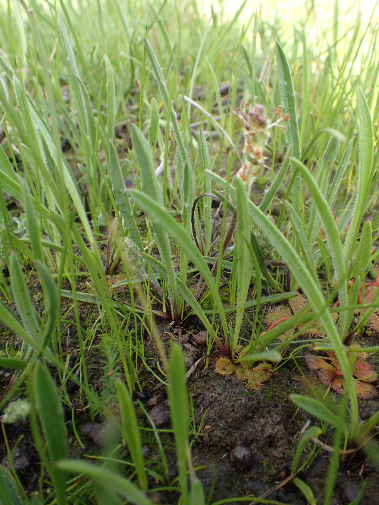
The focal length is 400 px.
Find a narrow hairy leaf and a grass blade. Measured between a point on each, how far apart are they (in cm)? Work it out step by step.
Narrow hairy leaf: at (165, 99), depth: about 15.6 cm
Grass blade: at (156, 197), depth: about 12.8 cm
Difference across the image: about 4.2 cm
Depth difference = 15.6 - 12.8 = 2.8 cm
Distance = sqrt(difference across the image^2 + depth difference^2) = sqrt(4.2^2 + 2.8^2) = 5.0 cm
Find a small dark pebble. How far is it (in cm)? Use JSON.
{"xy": [99, 433], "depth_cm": 13.1}
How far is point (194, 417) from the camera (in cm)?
13.7
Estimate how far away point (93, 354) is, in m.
0.156
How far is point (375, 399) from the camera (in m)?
0.138
